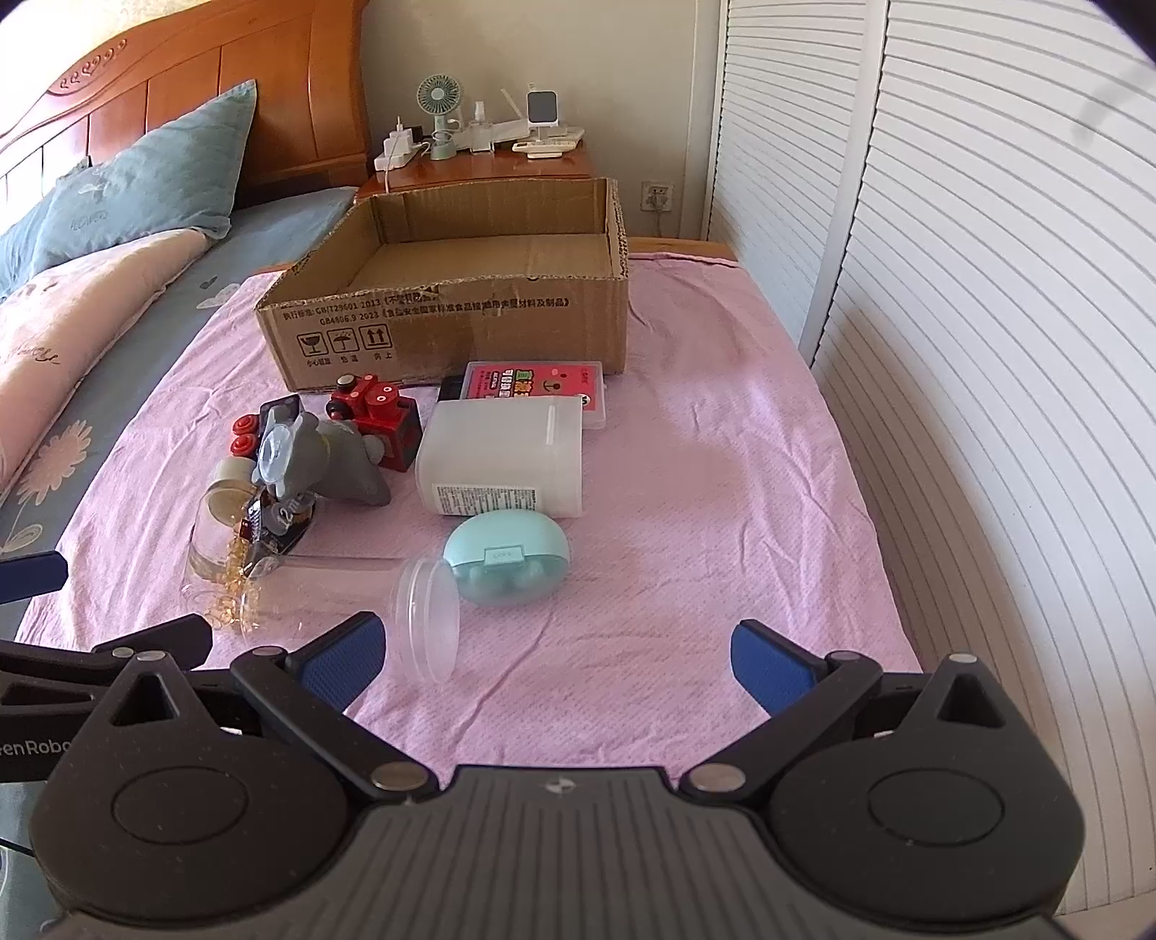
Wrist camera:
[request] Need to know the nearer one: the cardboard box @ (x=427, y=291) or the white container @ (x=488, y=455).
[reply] Closer: the white container
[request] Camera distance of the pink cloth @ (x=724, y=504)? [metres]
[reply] It's about 0.288m away.
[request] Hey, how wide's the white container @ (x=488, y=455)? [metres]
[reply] It measures about 0.082m.
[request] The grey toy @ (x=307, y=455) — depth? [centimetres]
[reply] It's roughly 24.4cm from the lens.
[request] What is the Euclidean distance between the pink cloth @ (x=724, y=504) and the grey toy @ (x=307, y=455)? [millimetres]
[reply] It's about 221mm.
